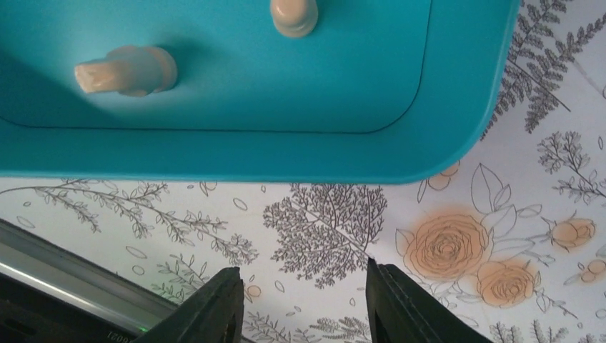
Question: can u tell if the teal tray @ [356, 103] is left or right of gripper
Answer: For the teal tray @ [356, 103], it's right.

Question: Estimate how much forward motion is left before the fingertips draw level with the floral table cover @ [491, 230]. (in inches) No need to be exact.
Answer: 2 inches or so.

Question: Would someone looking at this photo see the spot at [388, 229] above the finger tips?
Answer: Yes.

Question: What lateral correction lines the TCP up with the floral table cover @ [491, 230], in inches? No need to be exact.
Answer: 3 inches to the right, roughly.

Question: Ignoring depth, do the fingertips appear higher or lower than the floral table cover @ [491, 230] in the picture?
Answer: In the picture, the fingertips appear lower than the floral table cover @ [491, 230].

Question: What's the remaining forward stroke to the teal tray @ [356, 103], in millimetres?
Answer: 52 millimetres forward.

